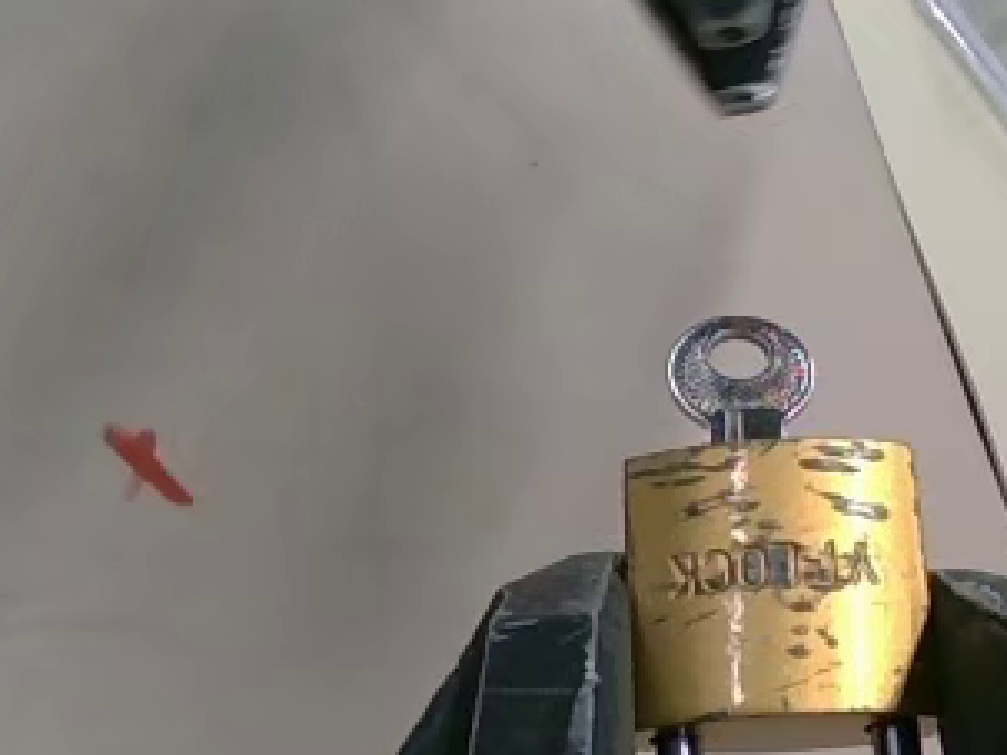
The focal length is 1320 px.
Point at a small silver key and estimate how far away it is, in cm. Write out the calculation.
Pixel: (739, 364)
Endpoints: (666, 379), (812, 379)
Apparent size = 812 - 666 = 146 px
Actual size ≈ 1.3 cm
Depth = focal length * actual size / apparent size = 1320 * 1.3 / 146 = 11.8 cm
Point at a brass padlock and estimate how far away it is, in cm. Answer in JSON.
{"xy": [779, 580], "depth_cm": 9.8}
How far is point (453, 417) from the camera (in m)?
0.227
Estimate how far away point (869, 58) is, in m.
0.394
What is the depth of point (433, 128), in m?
0.258
